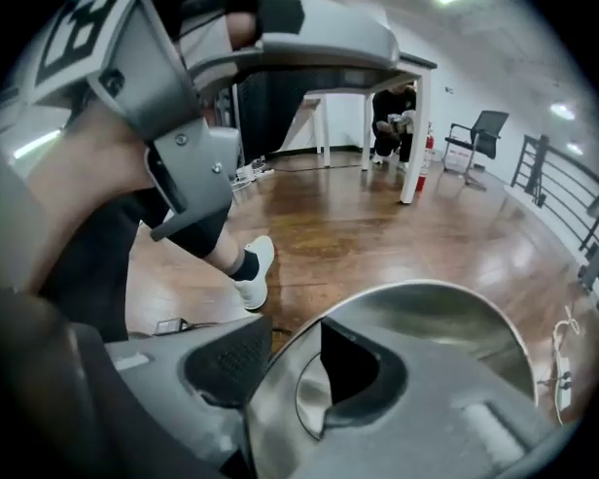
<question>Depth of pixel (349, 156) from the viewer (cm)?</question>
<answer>177.2</answer>
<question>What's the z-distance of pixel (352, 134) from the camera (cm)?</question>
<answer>193.3</answer>
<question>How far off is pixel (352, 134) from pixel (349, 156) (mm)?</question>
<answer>563</answer>
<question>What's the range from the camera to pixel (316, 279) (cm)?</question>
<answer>45.5</answer>
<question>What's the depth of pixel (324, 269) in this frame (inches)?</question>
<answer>18.9</answer>
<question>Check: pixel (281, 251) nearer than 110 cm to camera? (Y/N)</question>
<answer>Y</answer>
